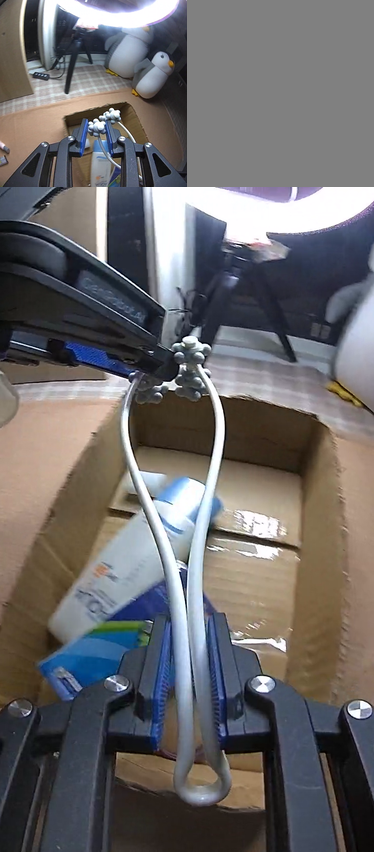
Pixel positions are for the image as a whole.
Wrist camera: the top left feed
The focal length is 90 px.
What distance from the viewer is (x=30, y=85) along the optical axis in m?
0.217

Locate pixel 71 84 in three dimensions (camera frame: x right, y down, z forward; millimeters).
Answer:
(-77, -30, 296)

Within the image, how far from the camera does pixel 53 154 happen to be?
5.9 centimetres

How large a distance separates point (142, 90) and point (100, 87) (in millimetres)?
160

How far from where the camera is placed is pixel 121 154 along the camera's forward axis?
6.1cm

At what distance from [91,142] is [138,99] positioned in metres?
0.247

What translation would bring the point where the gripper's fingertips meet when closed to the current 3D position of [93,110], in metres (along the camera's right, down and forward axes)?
(-0.004, -0.005, 0.064)

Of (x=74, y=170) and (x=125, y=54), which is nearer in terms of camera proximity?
(x=74, y=170)

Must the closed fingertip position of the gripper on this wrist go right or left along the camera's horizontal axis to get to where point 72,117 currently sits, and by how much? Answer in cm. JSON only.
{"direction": "left", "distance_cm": 4.9}

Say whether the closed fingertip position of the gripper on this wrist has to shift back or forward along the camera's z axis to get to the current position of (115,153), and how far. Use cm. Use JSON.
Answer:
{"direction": "back", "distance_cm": 6.8}

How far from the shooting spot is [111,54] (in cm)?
33.0

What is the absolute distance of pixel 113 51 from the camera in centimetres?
32.1

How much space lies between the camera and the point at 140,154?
56mm

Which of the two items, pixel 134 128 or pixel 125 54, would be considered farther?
pixel 125 54

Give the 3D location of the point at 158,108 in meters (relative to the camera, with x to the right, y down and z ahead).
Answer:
(0.308, 0.067, 0.329)

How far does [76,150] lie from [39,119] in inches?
7.71

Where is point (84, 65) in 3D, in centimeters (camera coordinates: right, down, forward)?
(-3.8, -12.1, 37.2)

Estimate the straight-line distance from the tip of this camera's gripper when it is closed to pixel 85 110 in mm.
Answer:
56

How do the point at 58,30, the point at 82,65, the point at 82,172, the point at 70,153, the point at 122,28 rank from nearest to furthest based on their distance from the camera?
the point at 70,153, the point at 82,172, the point at 58,30, the point at 122,28, the point at 82,65

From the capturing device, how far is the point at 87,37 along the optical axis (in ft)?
1.084

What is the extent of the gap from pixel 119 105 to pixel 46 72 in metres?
0.286

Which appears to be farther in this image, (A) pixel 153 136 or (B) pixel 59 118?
(A) pixel 153 136

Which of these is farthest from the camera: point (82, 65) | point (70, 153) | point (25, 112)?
point (82, 65)

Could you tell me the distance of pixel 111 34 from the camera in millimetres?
302

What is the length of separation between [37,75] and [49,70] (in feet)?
0.173

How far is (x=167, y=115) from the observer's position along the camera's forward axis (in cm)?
32.0

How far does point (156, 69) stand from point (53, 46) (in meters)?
0.362
